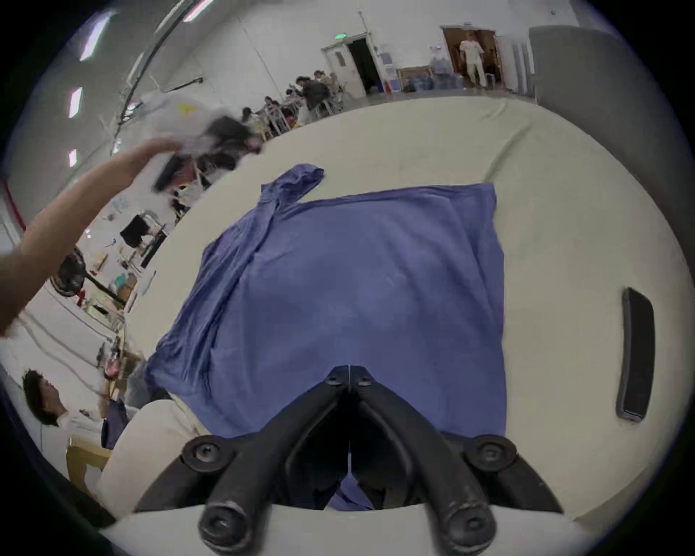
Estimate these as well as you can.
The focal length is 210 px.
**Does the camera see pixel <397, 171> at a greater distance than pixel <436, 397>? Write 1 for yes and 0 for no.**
1

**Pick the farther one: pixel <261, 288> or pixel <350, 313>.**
pixel <261, 288>

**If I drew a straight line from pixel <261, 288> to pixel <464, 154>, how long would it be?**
0.455m

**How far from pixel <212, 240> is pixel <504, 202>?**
0.636m

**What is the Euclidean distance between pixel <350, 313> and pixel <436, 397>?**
0.119m

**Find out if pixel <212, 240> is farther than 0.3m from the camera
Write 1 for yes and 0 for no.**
1

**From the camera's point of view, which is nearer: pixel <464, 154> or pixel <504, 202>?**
pixel <504, 202>

